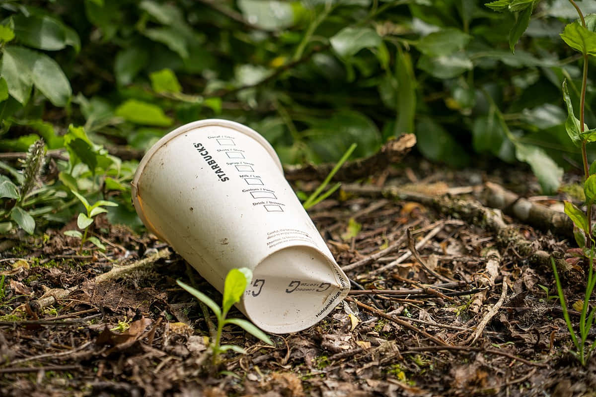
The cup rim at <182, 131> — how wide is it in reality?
Looks like 7.4 cm.
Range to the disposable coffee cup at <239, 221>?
The disposable coffee cup at <239, 221> sits about 39.1 cm away.
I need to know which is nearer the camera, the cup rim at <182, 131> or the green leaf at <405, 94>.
The cup rim is closer to the camera.
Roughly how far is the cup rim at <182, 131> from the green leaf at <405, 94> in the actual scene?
My estimate is 20.8 cm.
